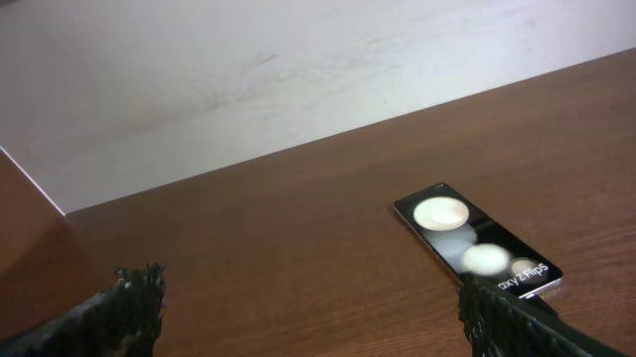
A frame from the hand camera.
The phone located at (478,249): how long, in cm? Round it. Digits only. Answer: 17
